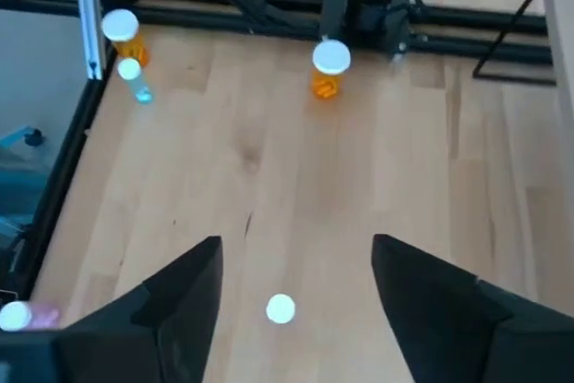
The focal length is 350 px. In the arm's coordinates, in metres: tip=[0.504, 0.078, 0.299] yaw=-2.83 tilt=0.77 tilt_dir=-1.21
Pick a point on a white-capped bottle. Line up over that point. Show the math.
White-capped bottle: at (281, 309)
Spot straight below the gripper: (292, 312)
Error right in the image ≈ -0.010 m
Error up in the image ≈ 0.003 m
Image right, in the arm's axes = (cos(yaw), sin(yaw)) = (cos(-2.83), sin(-2.83)) = (-0.952, -0.307)
Image up, in the arm's axes = (-sin(yaw), cos(yaw)) = (0.307, -0.952)
Move = error right · image right + error up · image up = -0.010 · (-0.952, -0.307) + 0.003 · (0.307, -0.952) = (0.010, 0.000) m
Goal = tip + move = (0.504, 0.078) + (0.010, 0.000) = (0.514, 0.078) m
Distance to move = √(0.010² + 0.000²) = 0.010 m
Lined up already (within 0.02 m)? 0.010 < 0.02, so yes
